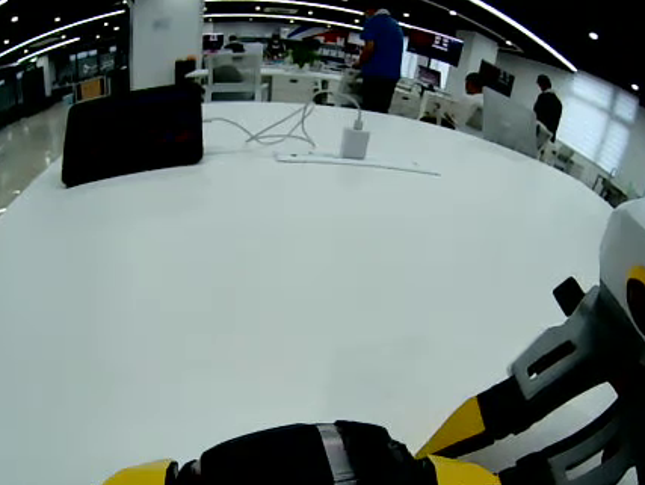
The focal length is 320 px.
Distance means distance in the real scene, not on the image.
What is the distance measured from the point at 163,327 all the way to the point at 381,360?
0.494 ft

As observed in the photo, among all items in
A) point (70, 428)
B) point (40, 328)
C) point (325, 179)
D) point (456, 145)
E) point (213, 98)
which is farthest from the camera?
point (213, 98)

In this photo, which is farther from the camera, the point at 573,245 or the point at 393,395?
the point at 573,245

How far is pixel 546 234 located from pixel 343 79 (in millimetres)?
2902

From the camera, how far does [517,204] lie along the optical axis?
1.784 ft

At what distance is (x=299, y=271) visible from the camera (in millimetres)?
267

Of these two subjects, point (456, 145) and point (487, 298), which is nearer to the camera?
point (487, 298)

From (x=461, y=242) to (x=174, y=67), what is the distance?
543.5cm

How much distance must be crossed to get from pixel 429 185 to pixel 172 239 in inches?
15.64

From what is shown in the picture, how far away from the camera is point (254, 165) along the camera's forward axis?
46.2cm

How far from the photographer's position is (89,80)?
3.848 m

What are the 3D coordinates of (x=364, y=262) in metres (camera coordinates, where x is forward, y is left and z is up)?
(0.291, -0.038, -0.017)

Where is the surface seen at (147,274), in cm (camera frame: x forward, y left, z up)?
(23.9, 14.5, -2.1)

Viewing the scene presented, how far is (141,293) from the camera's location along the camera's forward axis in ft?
0.719

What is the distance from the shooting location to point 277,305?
230 mm

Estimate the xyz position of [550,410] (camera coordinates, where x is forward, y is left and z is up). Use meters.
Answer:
(0.112, -0.113, -0.074)

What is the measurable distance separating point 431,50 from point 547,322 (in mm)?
3487

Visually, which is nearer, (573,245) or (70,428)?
(70,428)

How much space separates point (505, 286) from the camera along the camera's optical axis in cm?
29.9

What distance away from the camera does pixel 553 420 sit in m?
0.167

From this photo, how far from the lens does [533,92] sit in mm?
4315

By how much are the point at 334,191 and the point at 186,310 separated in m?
0.258

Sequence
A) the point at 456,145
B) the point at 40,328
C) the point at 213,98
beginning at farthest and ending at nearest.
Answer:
the point at 213,98
the point at 456,145
the point at 40,328
